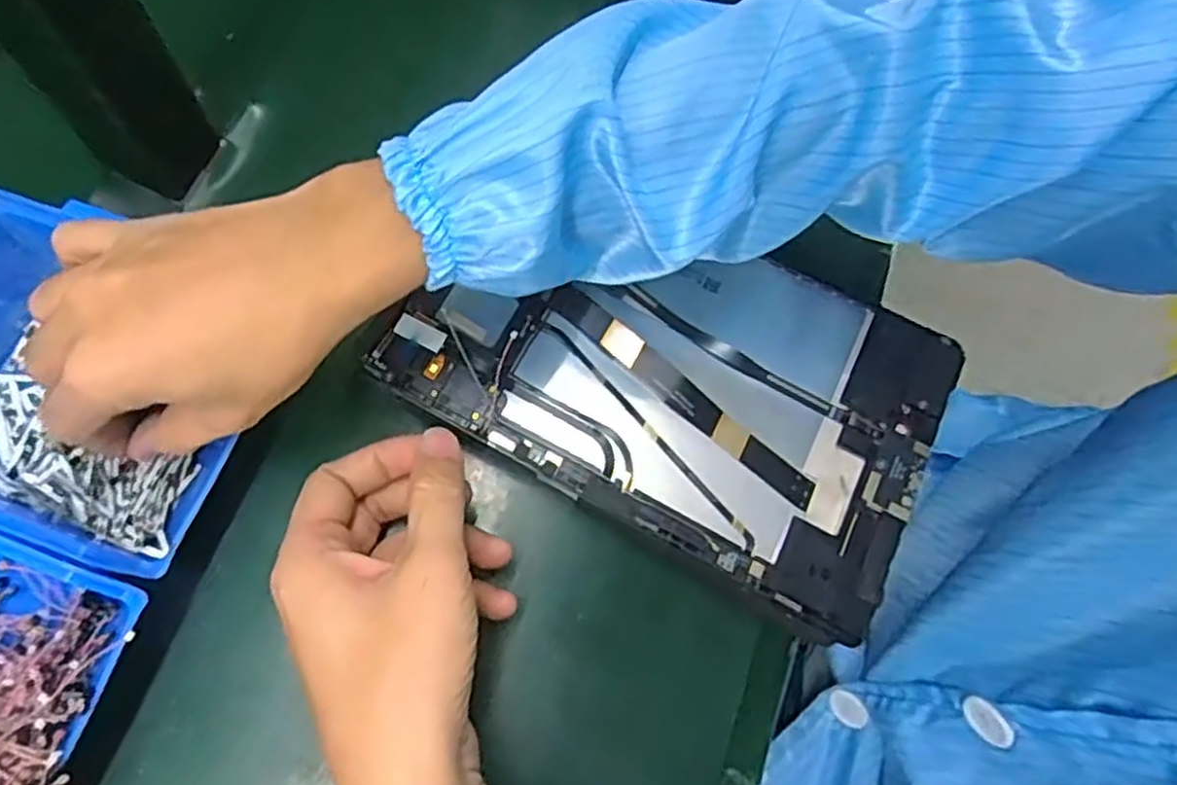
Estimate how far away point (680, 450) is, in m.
0.33
